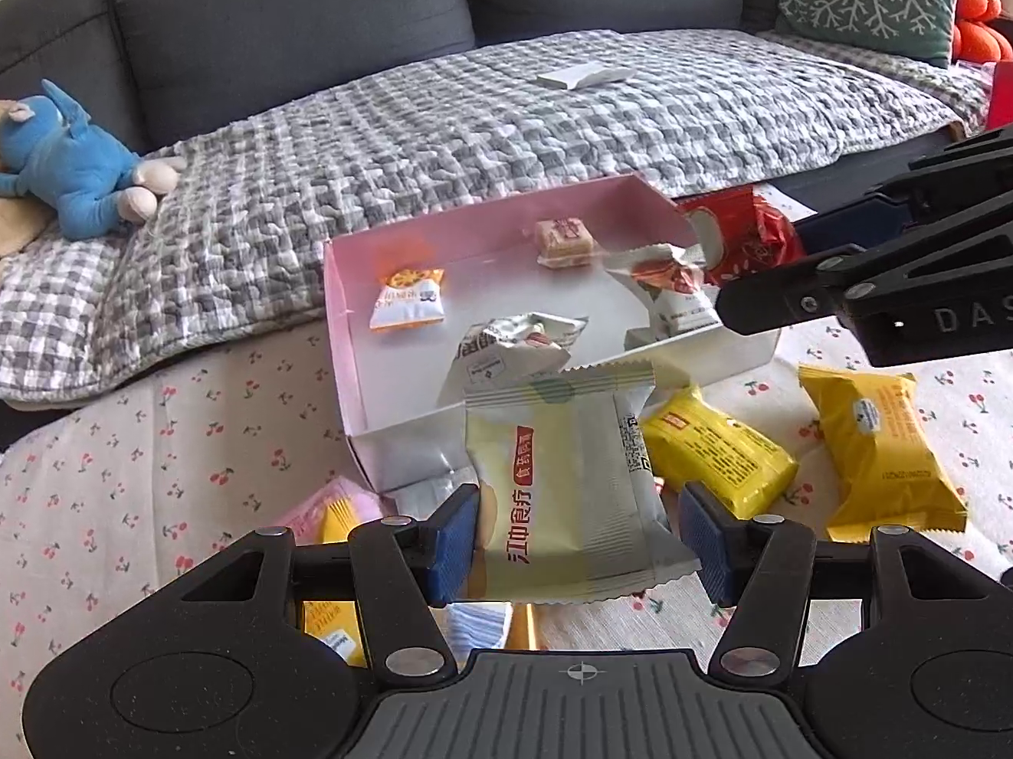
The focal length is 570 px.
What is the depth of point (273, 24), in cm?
65.3
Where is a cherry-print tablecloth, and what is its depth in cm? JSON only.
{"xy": [125, 486], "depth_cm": 27.9}
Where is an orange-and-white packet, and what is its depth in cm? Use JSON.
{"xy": [408, 305], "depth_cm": 37.0}
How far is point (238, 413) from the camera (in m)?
0.333
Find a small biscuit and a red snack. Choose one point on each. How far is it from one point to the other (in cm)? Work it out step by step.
Small biscuit: pixel (561, 240), depth: about 41.0 cm
Red snack: pixel (738, 237), depth: about 17.8 cm
Gap across the image: about 8.1 cm
Depth gap = 41.0 - 17.8 = 23.2 cm
Total distance = sqrt(gap across the image^2 + depth gap^2) = sqrt(8.1^2 + 23.2^2) = 24.6 cm
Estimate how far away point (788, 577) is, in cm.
8.0
